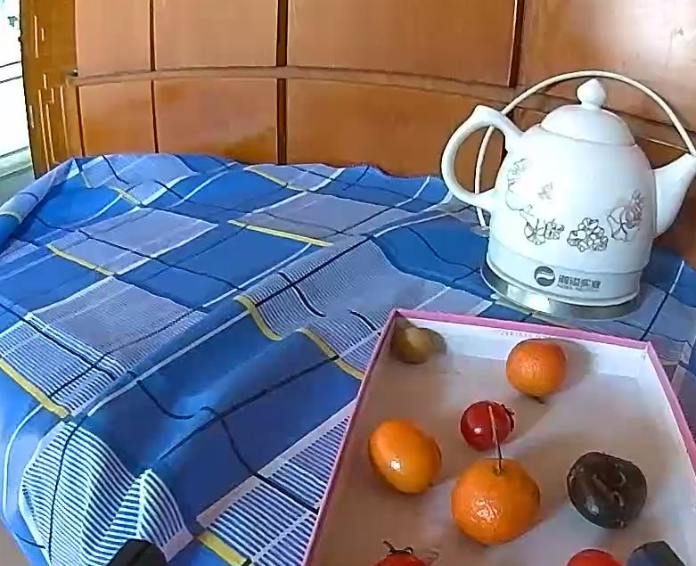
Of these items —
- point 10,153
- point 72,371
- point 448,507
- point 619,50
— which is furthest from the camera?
point 10,153

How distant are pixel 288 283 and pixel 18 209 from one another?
47.1 cm

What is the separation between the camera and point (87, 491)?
266 millimetres

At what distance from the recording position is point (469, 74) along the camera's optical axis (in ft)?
2.122

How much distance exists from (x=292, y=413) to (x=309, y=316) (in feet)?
0.423

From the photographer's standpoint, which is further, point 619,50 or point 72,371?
point 619,50

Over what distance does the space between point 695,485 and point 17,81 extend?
176.78 inches

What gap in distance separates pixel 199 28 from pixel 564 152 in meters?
0.759

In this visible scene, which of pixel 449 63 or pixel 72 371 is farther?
pixel 449 63

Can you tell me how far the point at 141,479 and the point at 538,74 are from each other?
0.585m

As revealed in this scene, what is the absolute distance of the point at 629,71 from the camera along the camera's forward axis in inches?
20.39

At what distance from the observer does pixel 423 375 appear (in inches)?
14.00

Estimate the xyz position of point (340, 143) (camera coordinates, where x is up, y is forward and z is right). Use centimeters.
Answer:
(21.1, 81.4, -1.3)

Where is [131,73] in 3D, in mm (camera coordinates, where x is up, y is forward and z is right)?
(475, 1081, -475)

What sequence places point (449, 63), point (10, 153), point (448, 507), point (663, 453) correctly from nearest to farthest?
point (448, 507) → point (663, 453) → point (449, 63) → point (10, 153)

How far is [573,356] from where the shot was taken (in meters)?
0.360

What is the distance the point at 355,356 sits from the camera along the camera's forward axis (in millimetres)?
380

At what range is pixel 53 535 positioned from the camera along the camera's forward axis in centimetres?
27.3

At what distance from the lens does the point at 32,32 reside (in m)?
2.061

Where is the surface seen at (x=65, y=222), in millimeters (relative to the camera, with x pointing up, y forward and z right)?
(97, 681, -386)

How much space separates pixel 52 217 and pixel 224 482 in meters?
0.586

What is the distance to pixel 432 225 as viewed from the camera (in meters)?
0.575

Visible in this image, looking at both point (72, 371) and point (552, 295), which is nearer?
point (72, 371)
